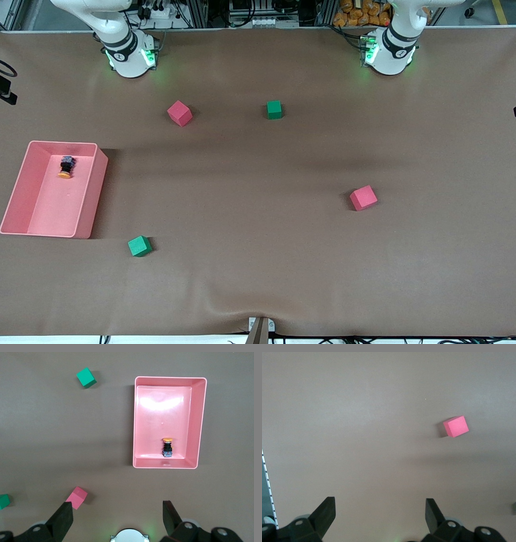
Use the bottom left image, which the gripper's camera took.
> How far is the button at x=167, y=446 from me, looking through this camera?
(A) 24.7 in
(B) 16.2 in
(A)
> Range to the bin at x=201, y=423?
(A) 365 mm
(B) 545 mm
(B)
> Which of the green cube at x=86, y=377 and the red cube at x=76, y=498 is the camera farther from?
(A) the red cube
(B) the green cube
(A)
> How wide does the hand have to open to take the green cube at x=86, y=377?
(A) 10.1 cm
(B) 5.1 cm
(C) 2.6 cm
(B)
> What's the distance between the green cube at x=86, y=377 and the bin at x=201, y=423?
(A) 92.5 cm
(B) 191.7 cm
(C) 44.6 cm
(C)
